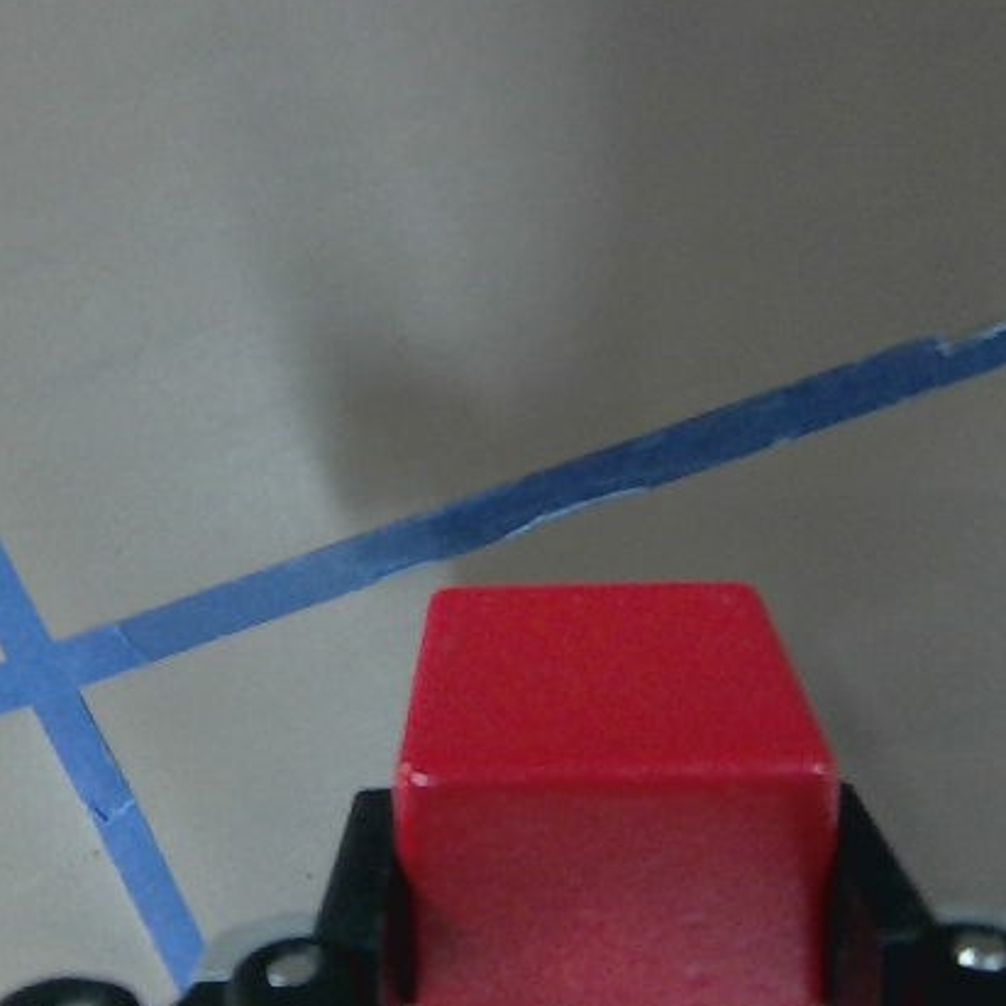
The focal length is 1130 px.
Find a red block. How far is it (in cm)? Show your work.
Position in the image: (616, 777)
Endpoints: (396, 803), (836, 803)
Size in pixels = 836 − 396 = 440 px
Real size ≈ 5.2 cm
Distance = focal length × real size ÷ size in pixels = 1130 × 5.2 ÷ 440 = 13.4 cm
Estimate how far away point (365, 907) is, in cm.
12.4
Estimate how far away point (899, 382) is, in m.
0.212
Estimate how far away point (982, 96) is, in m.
0.200
